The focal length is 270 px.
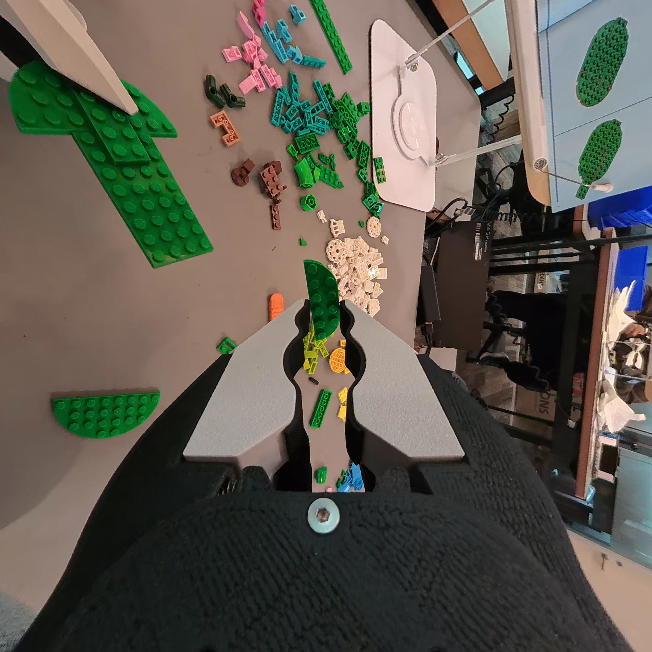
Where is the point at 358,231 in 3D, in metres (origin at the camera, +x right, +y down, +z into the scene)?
(0.044, -0.129, 0.372)

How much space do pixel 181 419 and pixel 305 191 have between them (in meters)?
0.298

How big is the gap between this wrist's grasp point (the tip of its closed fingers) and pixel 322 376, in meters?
0.212

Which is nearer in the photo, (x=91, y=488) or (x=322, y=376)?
(x=91, y=488)

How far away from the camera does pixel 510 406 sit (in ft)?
10.856

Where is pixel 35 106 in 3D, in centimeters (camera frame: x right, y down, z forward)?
(-11.7, -8.9, 11.1)

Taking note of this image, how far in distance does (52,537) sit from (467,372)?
266.8cm

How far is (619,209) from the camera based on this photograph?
49.13 inches

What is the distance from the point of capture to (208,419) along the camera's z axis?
2.85 inches

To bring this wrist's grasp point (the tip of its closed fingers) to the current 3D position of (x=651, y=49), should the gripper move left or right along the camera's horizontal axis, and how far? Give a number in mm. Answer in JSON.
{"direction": "right", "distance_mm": 304}

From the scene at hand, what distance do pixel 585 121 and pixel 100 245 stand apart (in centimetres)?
49.3

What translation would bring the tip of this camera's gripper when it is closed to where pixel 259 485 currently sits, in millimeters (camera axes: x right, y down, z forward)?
(-14, 47, -95)

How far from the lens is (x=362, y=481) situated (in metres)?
0.411

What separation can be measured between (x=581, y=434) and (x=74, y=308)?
1760mm

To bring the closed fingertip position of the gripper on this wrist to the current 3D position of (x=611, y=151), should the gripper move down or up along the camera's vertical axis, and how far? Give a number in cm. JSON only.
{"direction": "up", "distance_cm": 18.5}

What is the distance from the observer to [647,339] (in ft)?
3.791

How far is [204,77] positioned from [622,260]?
2.008 metres

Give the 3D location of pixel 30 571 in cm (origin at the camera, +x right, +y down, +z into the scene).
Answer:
(-20.3, 16.9, 18.8)

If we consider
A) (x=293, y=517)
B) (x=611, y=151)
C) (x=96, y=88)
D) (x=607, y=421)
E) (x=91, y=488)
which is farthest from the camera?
(x=607, y=421)

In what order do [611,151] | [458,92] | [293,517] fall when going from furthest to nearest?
[458,92], [611,151], [293,517]

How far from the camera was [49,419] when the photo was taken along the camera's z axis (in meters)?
0.189

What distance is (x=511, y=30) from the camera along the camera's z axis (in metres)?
0.276

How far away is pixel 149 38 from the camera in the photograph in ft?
0.682

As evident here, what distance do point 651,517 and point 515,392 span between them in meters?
1.445

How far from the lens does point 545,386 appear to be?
147.9 cm

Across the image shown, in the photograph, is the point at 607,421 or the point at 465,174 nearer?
the point at 465,174
